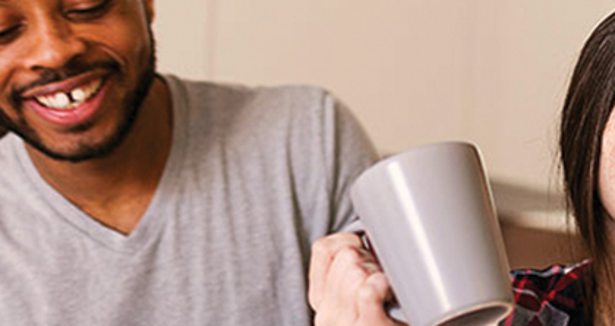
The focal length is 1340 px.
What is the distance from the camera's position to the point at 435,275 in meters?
0.77

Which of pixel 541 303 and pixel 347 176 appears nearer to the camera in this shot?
pixel 541 303

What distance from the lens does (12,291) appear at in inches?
53.6

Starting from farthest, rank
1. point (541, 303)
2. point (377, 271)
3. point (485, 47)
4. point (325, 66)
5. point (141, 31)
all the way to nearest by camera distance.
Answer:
point (485, 47) > point (325, 66) > point (141, 31) > point (541, 303) > point (377, 271)

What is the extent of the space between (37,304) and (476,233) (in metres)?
0.69

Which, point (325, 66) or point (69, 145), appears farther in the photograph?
point (325, 66)

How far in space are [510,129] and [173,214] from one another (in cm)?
175

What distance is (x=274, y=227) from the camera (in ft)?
4.66

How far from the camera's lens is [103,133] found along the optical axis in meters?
1.32

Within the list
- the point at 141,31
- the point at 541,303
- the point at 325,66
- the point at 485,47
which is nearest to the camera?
the point at 541,303

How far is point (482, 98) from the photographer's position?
2.99 m

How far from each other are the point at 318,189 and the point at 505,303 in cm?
68

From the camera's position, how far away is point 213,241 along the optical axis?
1.40 metres

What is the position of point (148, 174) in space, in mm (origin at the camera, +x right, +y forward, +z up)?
(-165, 1414, -12)

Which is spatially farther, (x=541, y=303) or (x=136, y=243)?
(x=136, y=243)

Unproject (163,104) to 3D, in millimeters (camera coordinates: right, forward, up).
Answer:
(-155, 1461, 63)

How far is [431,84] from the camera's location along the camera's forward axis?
2798 millimetres

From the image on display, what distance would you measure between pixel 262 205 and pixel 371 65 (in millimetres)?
1217

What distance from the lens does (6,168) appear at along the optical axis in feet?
4.63

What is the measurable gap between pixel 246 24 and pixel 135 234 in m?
1.01

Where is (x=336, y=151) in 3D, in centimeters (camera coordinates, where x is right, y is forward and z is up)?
(3, 146, 1)

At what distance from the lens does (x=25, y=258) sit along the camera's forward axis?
137cm
